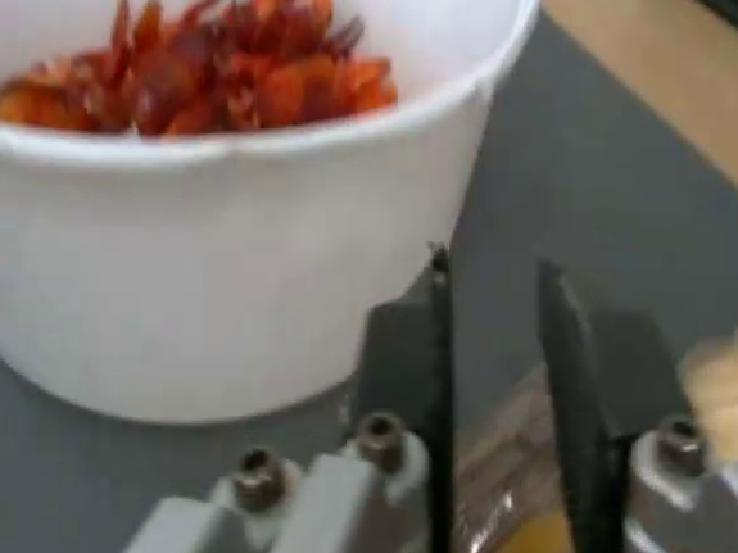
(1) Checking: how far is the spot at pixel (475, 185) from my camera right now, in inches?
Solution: 12.0
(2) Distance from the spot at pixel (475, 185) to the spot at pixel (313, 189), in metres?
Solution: 0.157
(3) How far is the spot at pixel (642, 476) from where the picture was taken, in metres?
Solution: 0.079
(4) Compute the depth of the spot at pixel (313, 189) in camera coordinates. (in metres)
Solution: 0.163
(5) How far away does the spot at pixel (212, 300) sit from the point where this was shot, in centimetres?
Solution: 18.0
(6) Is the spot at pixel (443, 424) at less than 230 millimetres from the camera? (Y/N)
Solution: Y
